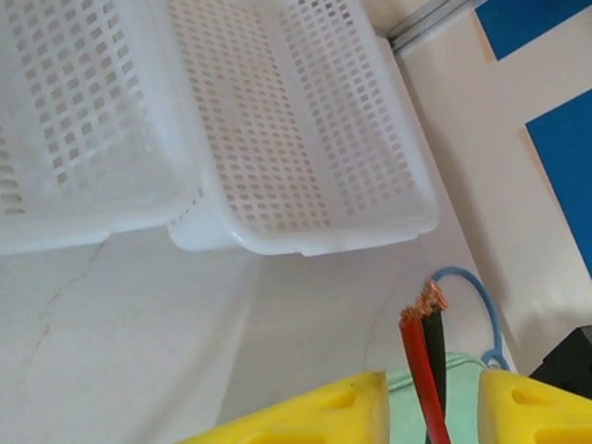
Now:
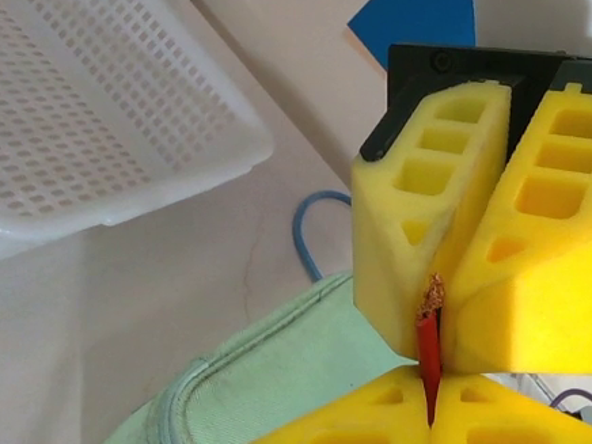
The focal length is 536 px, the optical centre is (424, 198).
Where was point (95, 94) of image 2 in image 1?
[310, 132]
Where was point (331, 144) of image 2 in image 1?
[477, 229]
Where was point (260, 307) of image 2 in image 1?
[376, 357]
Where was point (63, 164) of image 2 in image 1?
[271, 184]
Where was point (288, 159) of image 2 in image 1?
[436, 229]
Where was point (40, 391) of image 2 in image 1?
[202, 366]
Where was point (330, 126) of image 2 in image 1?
[479, 209]
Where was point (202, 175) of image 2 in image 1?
[379, 232]
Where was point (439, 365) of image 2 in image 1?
on the gripper
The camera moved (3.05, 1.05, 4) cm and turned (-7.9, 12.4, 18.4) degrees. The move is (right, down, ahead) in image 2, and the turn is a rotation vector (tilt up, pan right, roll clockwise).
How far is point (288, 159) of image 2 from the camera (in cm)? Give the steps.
Same point in image 1: (436, 229)
Lens distortion: small
Corrected for the turn = (436, 229) rotated by (7.9, -12.4, -18.4) degrees = (318, 169)
Disparity in x = 318 - 288 = 30 px
Pixels from centre = 318 - 424 = -106 px
Depth = (focal length * move right - pixels from centre * move ahead) / disparity = (536 * 3.05 - (-106) * 4) / 30 = (1634.8 - (-424)) / 30 = 2058.8 / 30 = 68.6 cm
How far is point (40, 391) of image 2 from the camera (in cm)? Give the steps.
Same point in image 1: (202, 366)
Lens distortion: too large to triangulate
Depth by eye: about 31.1 cm
